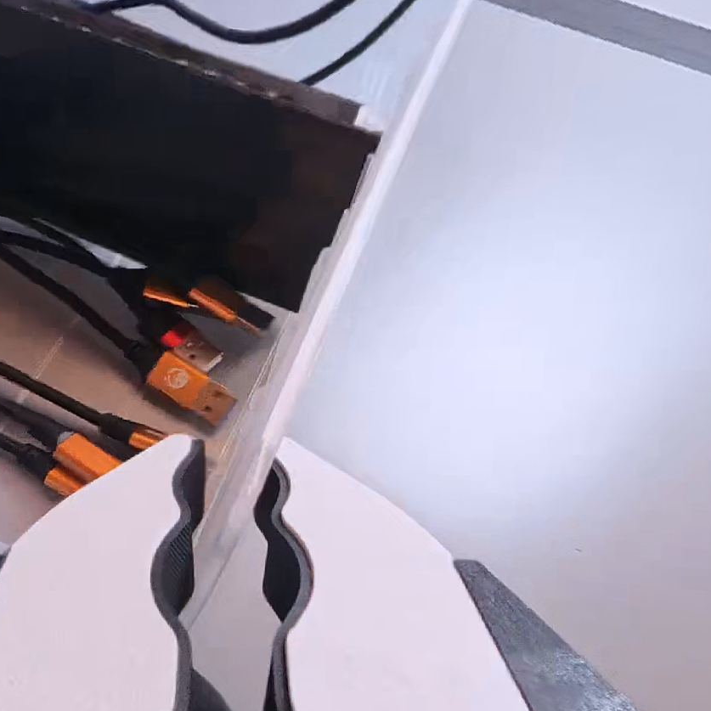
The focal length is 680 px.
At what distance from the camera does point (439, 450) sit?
0.811 feet

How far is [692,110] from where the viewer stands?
0.424 m

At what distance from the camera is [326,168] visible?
209 millimetres

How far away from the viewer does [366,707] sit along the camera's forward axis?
0.069 metres

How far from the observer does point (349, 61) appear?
0.329 meters

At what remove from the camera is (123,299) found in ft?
0.785
